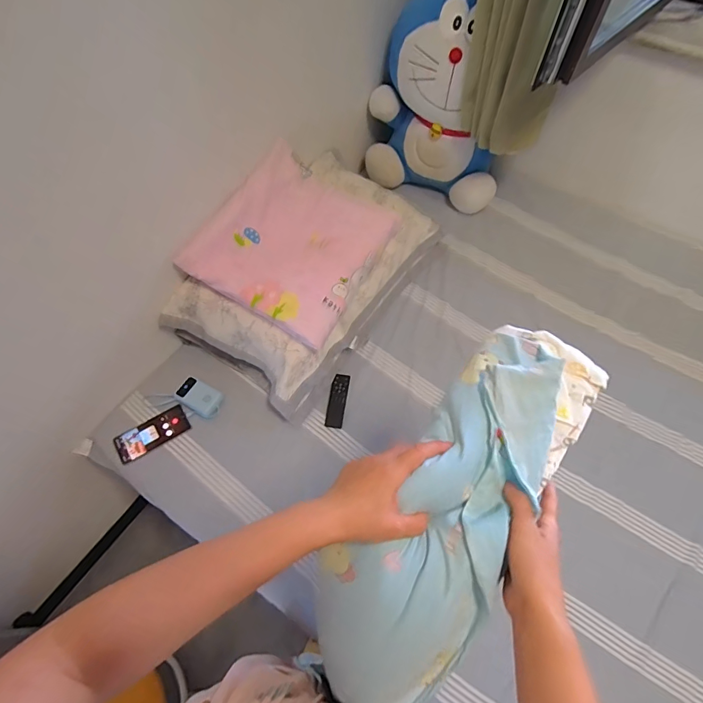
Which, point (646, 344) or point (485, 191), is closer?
point (646, 344)

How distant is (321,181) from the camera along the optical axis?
102.5cm

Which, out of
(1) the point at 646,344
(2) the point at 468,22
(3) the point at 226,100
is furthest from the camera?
(1) the point at 646,344

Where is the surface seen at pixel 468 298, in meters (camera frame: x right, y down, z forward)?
(0.329, -0.149, 1.186)

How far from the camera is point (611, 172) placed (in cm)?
115.2

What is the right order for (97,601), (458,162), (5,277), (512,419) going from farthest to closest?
(458,162) → (5,277) → (512,419) → (97,601)

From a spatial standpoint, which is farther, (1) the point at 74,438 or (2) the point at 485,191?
(2) the point at 485,191

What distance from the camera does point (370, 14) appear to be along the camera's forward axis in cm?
104.0

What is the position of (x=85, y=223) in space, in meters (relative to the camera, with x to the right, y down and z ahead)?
(-0.389, -0.187, 0.614)

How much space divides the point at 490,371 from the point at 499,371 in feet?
0.038

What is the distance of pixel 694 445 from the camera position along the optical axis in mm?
962

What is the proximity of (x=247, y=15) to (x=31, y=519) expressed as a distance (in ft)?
3.471

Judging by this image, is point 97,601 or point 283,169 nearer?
point 97,601

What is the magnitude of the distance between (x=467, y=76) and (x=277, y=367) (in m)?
0.839

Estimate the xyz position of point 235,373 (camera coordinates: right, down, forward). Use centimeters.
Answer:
(-27.8, 5.2, 100.6)

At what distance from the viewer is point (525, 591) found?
0.359 m

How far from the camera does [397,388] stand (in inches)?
40.23

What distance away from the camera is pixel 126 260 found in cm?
75.9

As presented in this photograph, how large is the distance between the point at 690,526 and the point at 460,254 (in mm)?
839

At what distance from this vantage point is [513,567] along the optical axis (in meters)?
0.372

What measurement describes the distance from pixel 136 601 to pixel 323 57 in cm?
111.5

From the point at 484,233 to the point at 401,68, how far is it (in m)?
0.506

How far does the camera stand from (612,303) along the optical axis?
1.126 m
